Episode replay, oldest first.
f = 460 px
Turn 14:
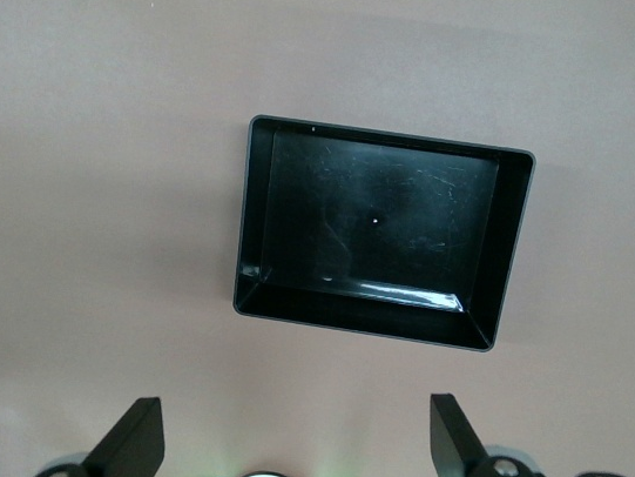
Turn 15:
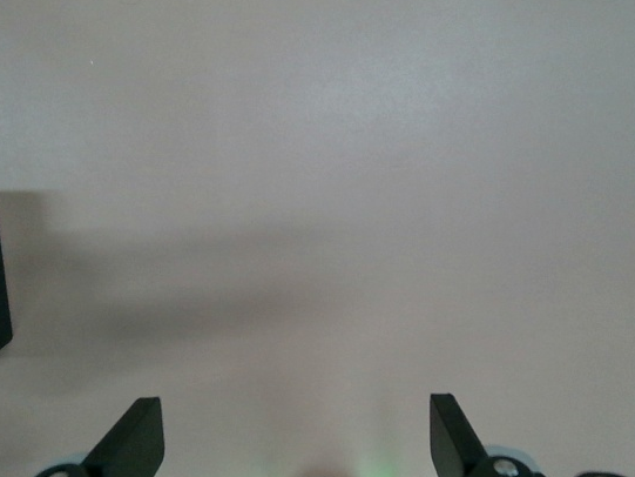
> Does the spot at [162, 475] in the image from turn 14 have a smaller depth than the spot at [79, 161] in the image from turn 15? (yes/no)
no
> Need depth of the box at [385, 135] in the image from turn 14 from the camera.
approx. 53 centimeters
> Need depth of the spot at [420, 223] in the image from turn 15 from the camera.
approx. 65 centimeters
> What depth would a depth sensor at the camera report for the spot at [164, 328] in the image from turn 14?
approx. 69 centimeters
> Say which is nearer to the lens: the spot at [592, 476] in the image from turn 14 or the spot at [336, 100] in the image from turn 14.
the spot at [592, 476] in the image from turn 14
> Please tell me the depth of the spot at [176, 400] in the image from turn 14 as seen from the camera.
approx. 72 centimeters
